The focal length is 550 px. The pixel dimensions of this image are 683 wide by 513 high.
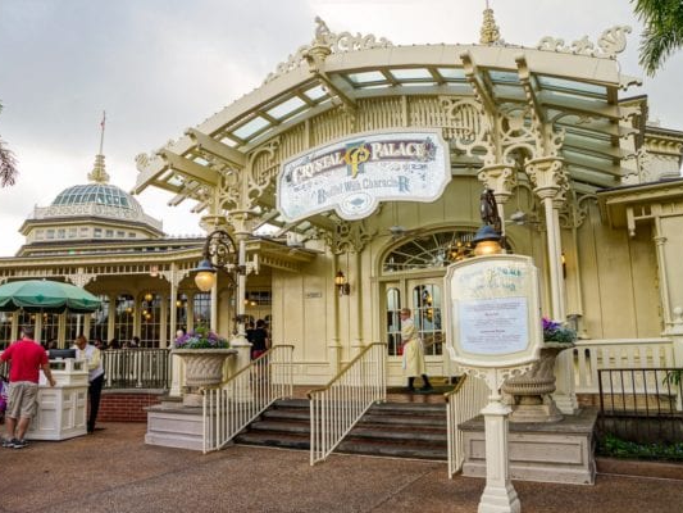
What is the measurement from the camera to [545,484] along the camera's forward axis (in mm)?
5382

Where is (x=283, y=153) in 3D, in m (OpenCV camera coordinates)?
(-1.06, -1.90, 10.14)

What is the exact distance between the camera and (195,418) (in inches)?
309

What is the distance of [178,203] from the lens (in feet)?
36.4

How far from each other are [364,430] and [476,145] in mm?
4281

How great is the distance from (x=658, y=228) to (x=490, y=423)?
6.22 meters

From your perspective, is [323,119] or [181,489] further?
[323,119]

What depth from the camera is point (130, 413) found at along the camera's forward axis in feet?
36.7

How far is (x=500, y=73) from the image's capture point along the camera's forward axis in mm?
7907

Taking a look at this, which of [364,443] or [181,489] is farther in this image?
[364,443]

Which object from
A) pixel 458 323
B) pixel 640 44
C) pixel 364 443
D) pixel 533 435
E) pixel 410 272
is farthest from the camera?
pixel 410 272

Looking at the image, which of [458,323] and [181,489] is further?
[181,489]

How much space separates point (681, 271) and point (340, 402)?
5845mm

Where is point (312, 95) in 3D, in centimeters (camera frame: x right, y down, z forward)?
(-51, -277, 948)

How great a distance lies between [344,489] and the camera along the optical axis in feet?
17.9

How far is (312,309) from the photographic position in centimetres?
1366

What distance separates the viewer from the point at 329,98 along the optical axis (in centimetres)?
950

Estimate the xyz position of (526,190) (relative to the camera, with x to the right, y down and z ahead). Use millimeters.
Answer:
(3837, -1373, 11398)

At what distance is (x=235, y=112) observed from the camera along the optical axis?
9.30 metres

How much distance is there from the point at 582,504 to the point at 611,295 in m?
6.55

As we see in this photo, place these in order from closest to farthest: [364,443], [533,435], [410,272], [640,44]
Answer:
1. [533,435]
2. [364,443]
3. [640,44]
4. [410,272]

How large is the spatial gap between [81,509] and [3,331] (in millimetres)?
16755

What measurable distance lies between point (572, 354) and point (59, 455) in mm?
6990
